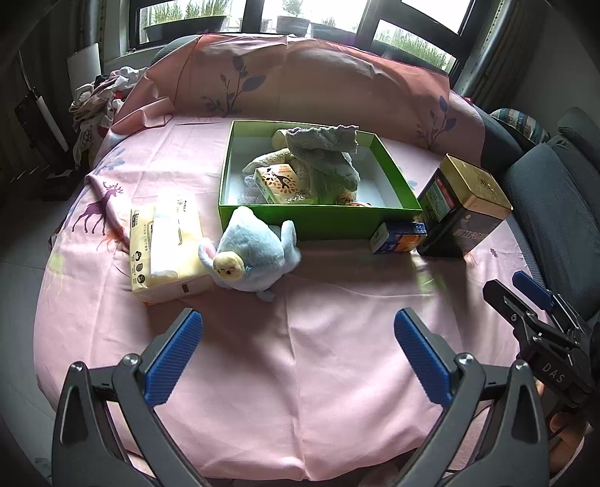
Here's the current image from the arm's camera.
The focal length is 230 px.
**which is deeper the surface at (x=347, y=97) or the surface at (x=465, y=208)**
the surface at (x=347, y=97)

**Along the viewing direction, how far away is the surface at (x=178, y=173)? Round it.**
13 in

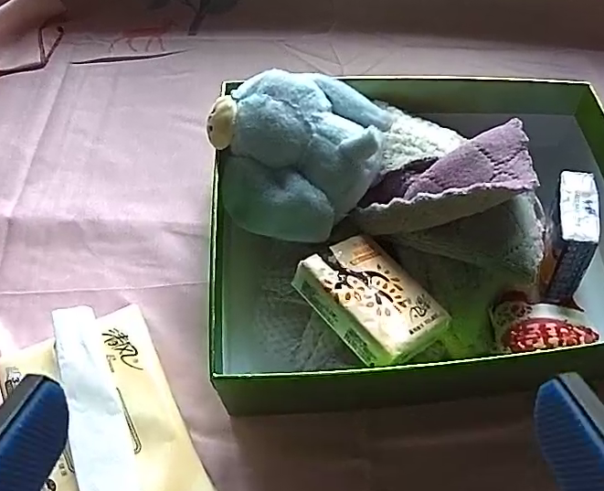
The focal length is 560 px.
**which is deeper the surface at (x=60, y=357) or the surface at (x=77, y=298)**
the surface at (x=77, y=298)

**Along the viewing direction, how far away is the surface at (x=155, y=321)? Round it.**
13 in

